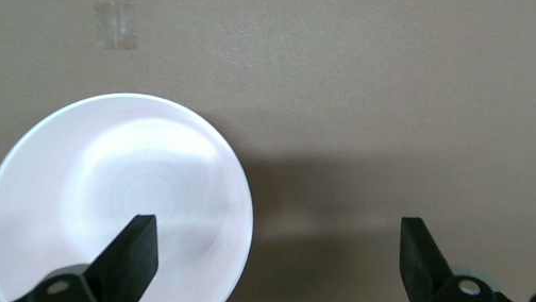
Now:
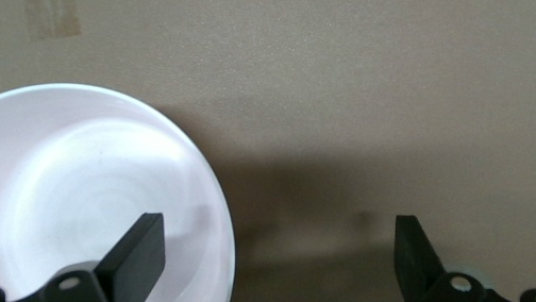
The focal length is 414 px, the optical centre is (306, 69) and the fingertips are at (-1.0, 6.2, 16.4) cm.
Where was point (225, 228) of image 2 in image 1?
[244, 209]
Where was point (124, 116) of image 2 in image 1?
[168, 117]
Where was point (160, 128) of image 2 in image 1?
[195, 128]
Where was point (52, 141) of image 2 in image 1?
[109, 133]
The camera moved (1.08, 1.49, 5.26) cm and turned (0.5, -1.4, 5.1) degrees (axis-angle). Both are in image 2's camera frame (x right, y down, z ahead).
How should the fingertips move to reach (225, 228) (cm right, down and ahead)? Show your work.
In image 1: (244, 209)
Lens distortion: small
Corrected for the turn = (244, 209) rotated by (-0.5, 1.4, -5.1) degrees = (267, 217)
Shift in x = 267 - 225 = 42 px
Pixels from centre = 267 - 306 = -39 px
Depth = (focal length · move right - pixels from centre · move ahead) / shift = (414 · 1.08 - (-39) · 5.26) / 42 = (447.12 - (-205.14)) / 42 = 652.26 / 42 = 15.5 cm
Right of the camera = (x - centre x) · depth / focal length = (225 - 306) · 15.5 / 414 = -3.0 cm
Down from the camera = (y - centre y) · depth / focal length = (228 - 69) · 15.5 / 414 = 6.0 cm
Offset = (right, down, depth) - fingertips = (-3.0, 6.0, 15.5) - (-1.0, 6.2, 16.4) = (-2.0, -0.2, -0.9) cm
Between the fingers? maybe
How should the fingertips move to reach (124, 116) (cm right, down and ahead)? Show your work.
In image 1: (168, 117)
Lens distortion: small
Corrected for the turn = (168, 117) rotated by (-0.5, 1.4, -5.1) degrees = (184, 132)
Shift in x = 184 - 124 = 60 px
Pixels from centre = 184 - 306 = -122 px
Depth = (focal length · move right - pixels from centre · move ahead) / shift = (414 · 1.08 - (-122) · 5.26) / 60 = (447.12 - (-641.72)) / 60 = 1088.84 / 60 = 18.1 cm
Right of the camera = (x - centre x) · depth / focal length = (124 - 306) · 18.1 / 414 = -8.0 cm
Down from the camera = (y - centre y) · depth / focal length = (116 - 69) · 18.1 / 414 = 2.1 cm
Offset = (right, down, depth) - fingertips = (-8.0, 2.1, 18.1) - (-1.0, 6.2, 16.4) = (-7.0, -4.1, 1.7) cm
Between the fingers? no
